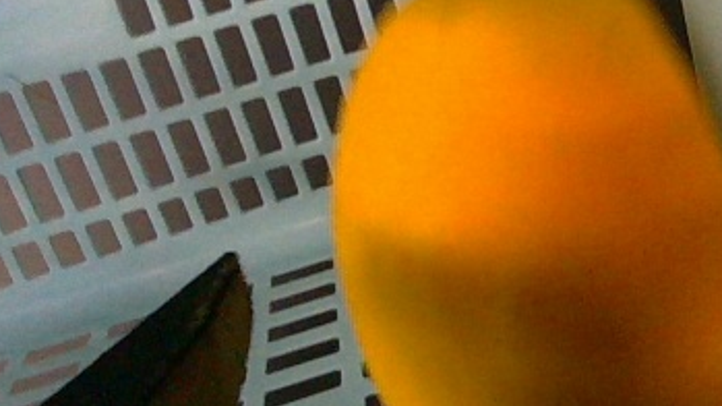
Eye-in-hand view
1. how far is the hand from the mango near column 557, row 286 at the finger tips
12 millimetres.
